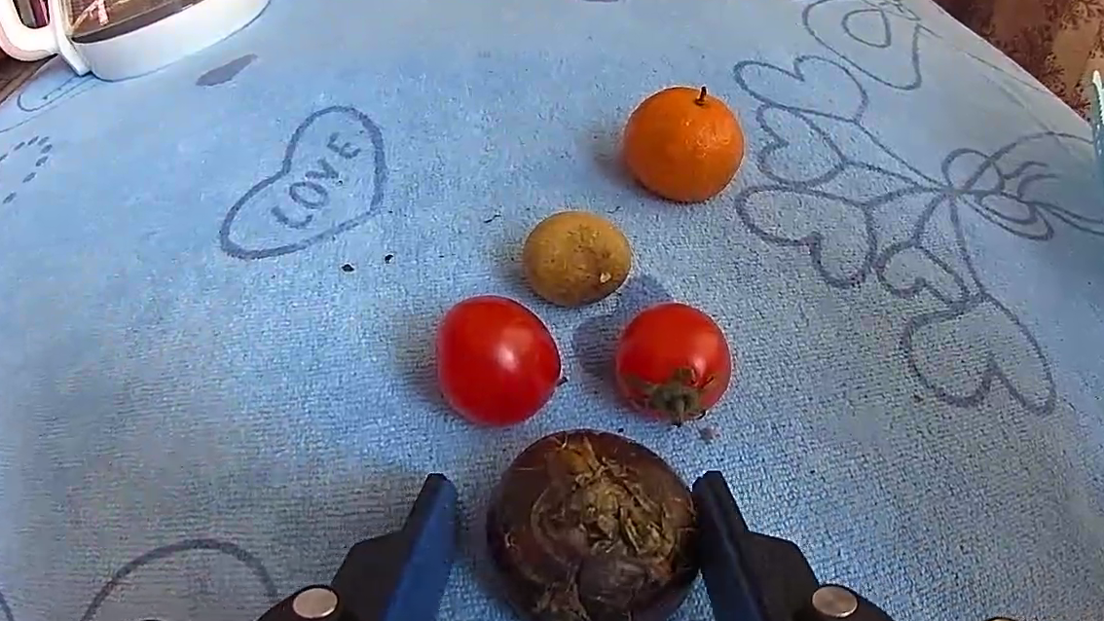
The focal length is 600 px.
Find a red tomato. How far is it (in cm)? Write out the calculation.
Position in the image: (496, 356)
Endpoints: (497, 297), (497, 424)
Size in pixels = 424 - 297 = 127 px
Real size ≈ 2.8 cm
Depth = focal length × real size / size in pixels = 600 × 2.8 / 127 = 13.2 cm
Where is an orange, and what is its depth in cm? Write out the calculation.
Position in the image: (680, 137)
Endpoints: (637, 109), (731, 180)
Size in pixels = √((731 - 637)² + (180 - 109)²) = 118 px
Real size ≈ 3.8 cm
Depth = focal length × real size / size in pixels = 600 × 3.8 / 118 = 19.3 cm
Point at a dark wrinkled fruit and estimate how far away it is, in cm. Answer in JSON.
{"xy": [593, 536], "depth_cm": 10.1}
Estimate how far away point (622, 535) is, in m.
0.101
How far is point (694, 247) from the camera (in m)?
0.181
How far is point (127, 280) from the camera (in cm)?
15.9
